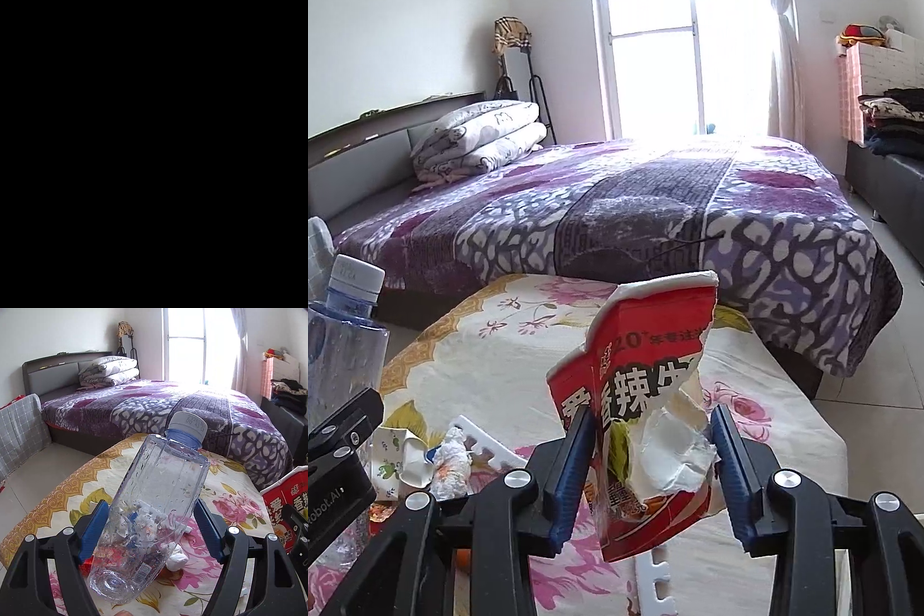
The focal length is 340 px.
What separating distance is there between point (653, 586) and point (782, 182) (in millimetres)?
742

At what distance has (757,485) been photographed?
7.0 cm

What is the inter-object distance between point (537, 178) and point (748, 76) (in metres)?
1.89

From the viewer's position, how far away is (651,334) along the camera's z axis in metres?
0.11

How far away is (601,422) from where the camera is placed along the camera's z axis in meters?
0.10

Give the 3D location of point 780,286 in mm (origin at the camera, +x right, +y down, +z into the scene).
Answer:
(240, -34, 464)

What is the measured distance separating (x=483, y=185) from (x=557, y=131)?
1.67 metres

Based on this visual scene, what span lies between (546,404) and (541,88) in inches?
113.36

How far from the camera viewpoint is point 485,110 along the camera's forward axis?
1.56 metres

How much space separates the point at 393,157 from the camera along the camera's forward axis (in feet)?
4.96

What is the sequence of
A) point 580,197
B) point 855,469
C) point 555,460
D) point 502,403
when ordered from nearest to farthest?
point 555,460, point 502,403, point 855,469, point 580,197

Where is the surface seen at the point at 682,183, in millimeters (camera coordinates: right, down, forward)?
(134, -264, 680)

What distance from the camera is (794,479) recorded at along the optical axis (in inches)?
2.60

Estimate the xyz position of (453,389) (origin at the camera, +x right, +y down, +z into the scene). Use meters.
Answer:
(-0.208, 0.098, 0.393)

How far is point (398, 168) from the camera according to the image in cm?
155.9

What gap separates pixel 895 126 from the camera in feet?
3.46

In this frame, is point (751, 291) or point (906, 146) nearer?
point (751, 291)

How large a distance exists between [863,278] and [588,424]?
0.49 meters

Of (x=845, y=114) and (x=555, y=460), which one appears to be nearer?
(x=555, y=460)

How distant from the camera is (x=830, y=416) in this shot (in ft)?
1.81

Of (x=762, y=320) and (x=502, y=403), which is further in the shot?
(x=762, y=320)

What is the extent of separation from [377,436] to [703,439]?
0.35 meters

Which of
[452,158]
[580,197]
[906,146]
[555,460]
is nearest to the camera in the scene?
[555,460]
